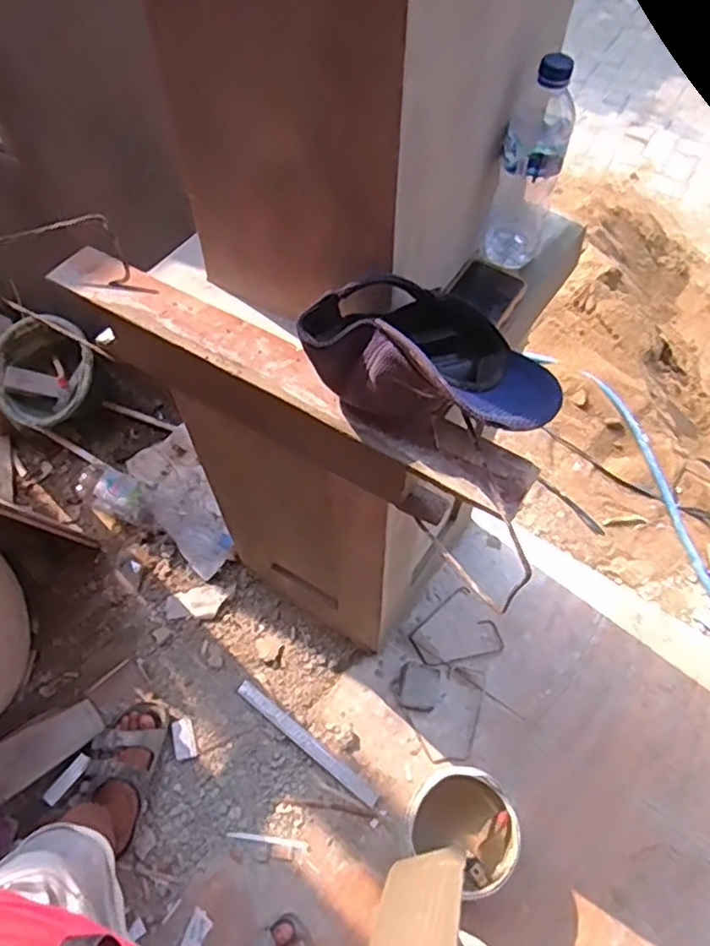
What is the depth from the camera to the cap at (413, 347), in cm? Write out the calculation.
Edge pixels: (313, 303), (546, 425)
Real span across the view ≈ 25.0 cm
Span in pixels = sqrt((546 - 313)^2 + (425 - 303)^2) = 263 px
Focal length ≈ 640 px
Distance from the camera = focal length * real span / span in pixels = 640 * 25.0 / 263 = 60.8 cm
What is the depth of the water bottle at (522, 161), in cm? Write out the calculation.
Edge pixels: (560, 51), (500, 268)
Real span across the view ≈ 25.0 cm
Span in pixels = sqrt((560 - 500)^2 + (268 - 51)^2) = 225 px
Distance from the camera = focal length * real span / span in pixels = 640 * 25.0 / 225 = 71.1 cm
